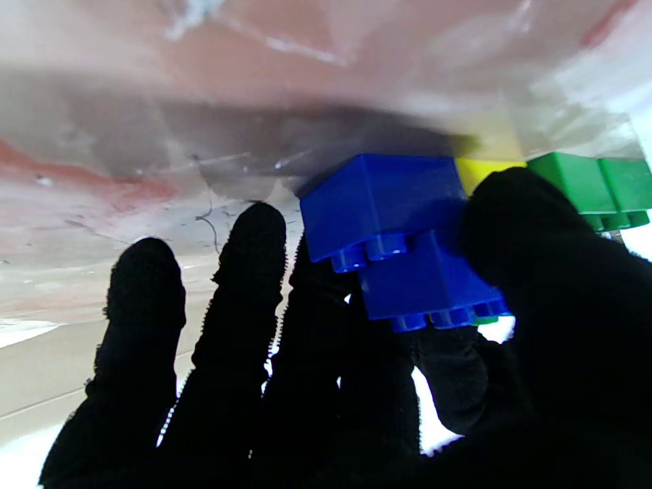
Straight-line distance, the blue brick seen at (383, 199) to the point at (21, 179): 7.3 cm.
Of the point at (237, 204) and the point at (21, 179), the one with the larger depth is the point at (237, 204).
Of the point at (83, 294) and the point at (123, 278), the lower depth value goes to the point at (123, 278).
